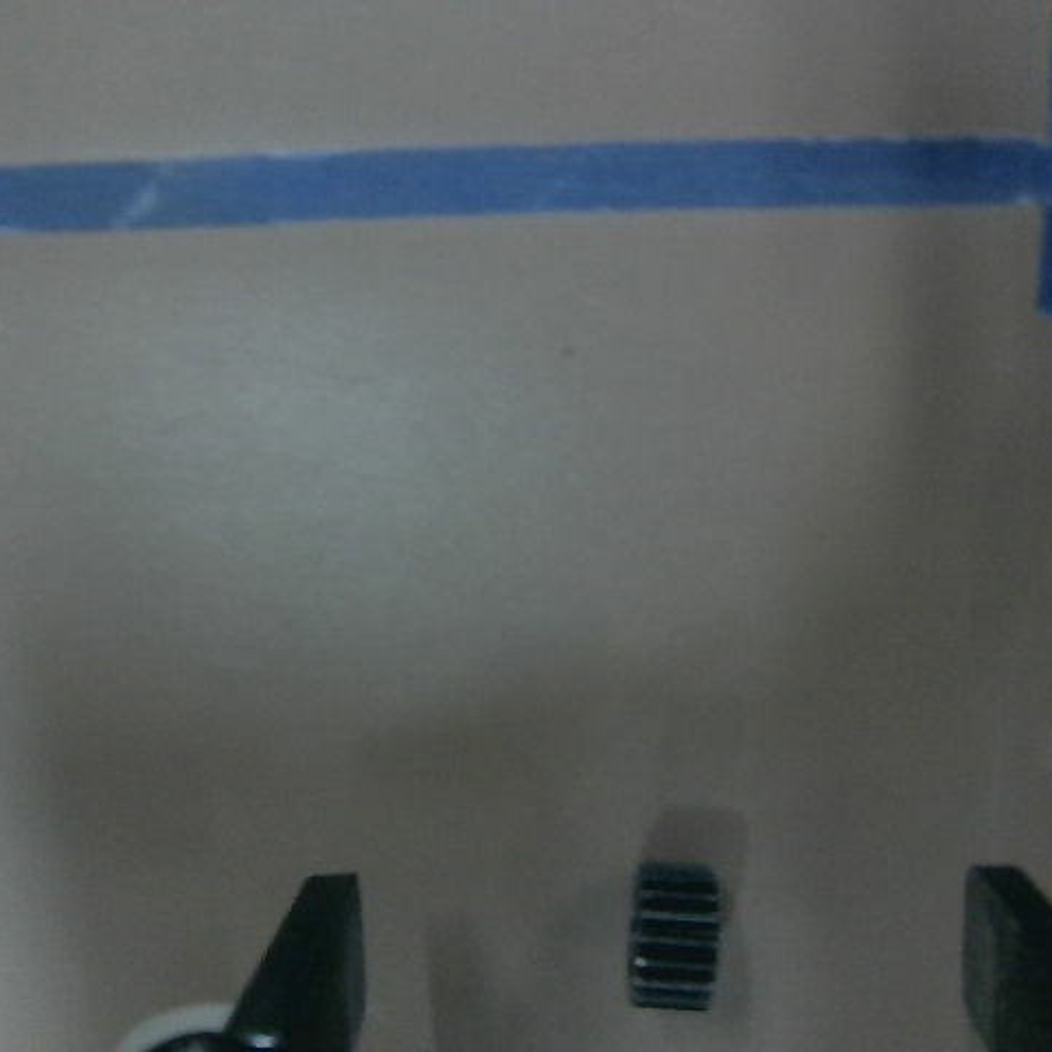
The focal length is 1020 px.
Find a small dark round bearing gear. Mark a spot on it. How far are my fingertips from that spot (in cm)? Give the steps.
Where the fingertips would meet: pixel (656, 894), depth ≈ 16.0 cm
Small dark round bearing gear: pixel (676, 921), depth ≈ 16.9 cm
Ahead = object depth - fingertip depth = 16.9 - 16.0 = 0.9 cm
Right of the fingertips ≈ 0.4 cm
Down from the fingertips ≈ 0.8 cm
Distance = √(ahead² + right² + down²) = √(0.9² + 0.4² + 0.8²) = 1.3 cm
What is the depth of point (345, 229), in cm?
15.4
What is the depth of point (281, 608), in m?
0.164
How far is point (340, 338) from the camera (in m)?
0.157
